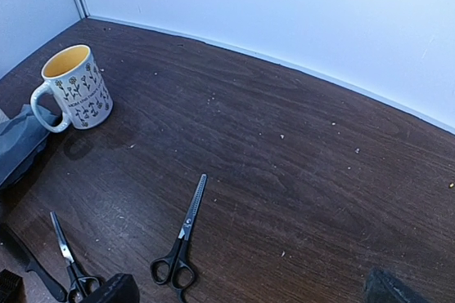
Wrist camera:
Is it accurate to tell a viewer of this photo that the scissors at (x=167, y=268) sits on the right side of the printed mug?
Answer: Yes
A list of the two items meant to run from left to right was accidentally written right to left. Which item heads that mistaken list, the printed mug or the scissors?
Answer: The scissors
